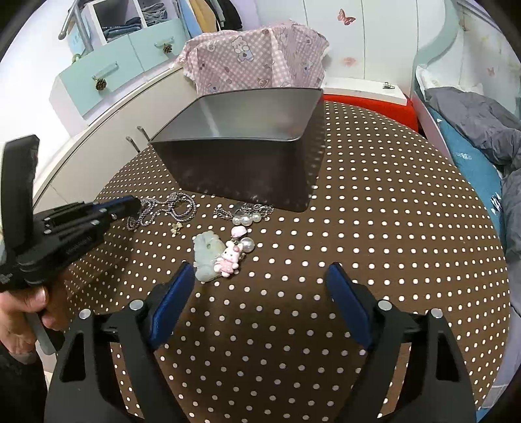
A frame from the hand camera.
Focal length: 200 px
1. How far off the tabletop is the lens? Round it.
0.13 m
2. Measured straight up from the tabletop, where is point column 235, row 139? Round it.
0.07 m
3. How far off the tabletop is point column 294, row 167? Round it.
0.05 m
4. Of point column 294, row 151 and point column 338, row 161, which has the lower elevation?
point column 338, row 161
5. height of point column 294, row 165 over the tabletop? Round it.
0.05 m
